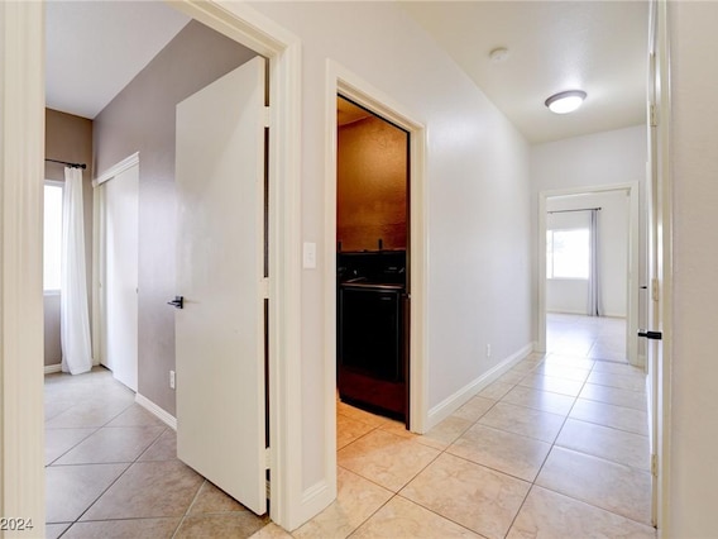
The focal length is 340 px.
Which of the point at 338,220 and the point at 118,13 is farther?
the point at 338,220

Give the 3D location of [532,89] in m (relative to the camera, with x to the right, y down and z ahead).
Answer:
(1.65, -1.71, 3.18)

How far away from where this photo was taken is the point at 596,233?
24.8 feet

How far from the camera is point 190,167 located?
1914mm

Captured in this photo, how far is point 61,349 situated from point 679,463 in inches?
198

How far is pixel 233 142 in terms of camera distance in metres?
1.64

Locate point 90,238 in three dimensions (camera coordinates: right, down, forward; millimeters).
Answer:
(-3028, -351, 3897)

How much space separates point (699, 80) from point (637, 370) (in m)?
4.05

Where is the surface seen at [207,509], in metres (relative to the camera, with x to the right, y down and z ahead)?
(-0.72, 1.14, 1.63)

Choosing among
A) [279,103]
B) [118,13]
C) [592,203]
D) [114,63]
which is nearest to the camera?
[279,103]

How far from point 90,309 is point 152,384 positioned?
1905 millimetres

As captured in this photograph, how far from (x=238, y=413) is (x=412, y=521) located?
3.08 feet

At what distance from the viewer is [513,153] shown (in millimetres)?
4076

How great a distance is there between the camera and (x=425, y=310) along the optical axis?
235 centimetres

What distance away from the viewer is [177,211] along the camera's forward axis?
2005 millimetres

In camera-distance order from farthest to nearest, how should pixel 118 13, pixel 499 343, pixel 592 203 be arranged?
1. pixel 592 203
2. pixel 499 343
3. pixel 118 13

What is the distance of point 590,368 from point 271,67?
429 cm

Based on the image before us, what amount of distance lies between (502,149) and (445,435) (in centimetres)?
301

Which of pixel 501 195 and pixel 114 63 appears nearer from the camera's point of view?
pixel 114 63

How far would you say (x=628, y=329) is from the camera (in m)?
4.08

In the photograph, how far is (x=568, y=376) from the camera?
3.54 meters

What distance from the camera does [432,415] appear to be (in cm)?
247

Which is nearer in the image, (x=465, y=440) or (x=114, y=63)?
(x=465, y=440)
